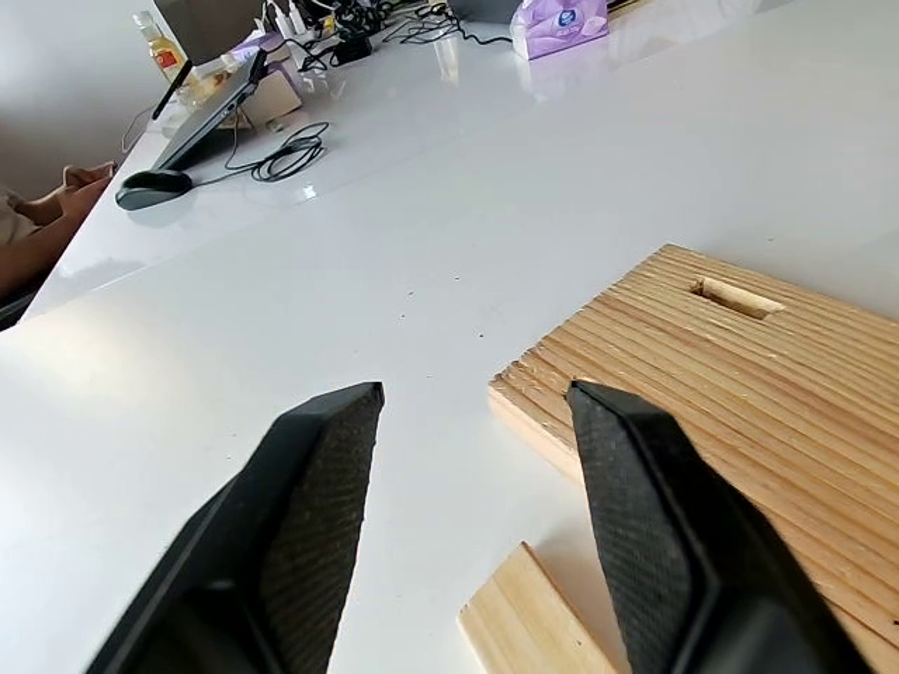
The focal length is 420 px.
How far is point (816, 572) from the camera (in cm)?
12.7
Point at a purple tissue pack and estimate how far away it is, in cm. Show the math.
Location: (548, 27)
Opposite edges: (510, 30), (607, 30)
Apparent span = 607 - 510 = 97 px
Physical span: about 13.3 cm
Distance from the camera = focal length * physical span / apparent span = 420 * 13.3 / 97 = 57.6 cm
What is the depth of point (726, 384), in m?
0.175
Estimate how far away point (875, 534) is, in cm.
12.9
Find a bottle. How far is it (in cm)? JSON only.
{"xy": [166, 55], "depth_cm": 94.9}
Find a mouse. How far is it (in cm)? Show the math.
Location: (148, 188)
Opposite edges: (115, 197), (189, 175)
Apparent span = sqrt((189 - 115)^2 + (197 - 175)^2) = 77 px
Physical span: about 11.3 cm
Distance from the camera = focal length * physical span / apparent span = 420 * 11.3 / 77 = 61.6 cm
